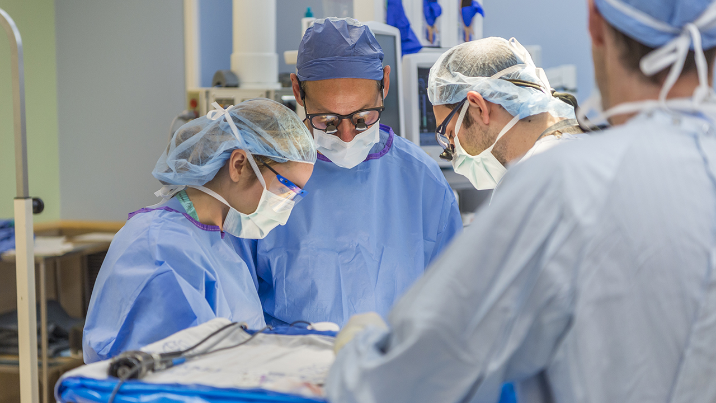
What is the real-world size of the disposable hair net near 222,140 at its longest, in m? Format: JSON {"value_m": 0.25}
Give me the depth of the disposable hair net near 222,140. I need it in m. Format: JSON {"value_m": 1.34}
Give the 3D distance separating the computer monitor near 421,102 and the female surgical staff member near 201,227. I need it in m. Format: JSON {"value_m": 0.83}
